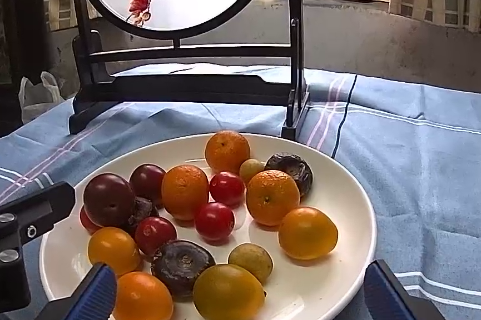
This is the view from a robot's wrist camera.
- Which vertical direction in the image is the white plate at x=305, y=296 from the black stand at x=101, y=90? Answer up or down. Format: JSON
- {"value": "down"}
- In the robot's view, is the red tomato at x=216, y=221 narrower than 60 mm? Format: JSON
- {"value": true}
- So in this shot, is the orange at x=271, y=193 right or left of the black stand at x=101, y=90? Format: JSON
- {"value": "right"}
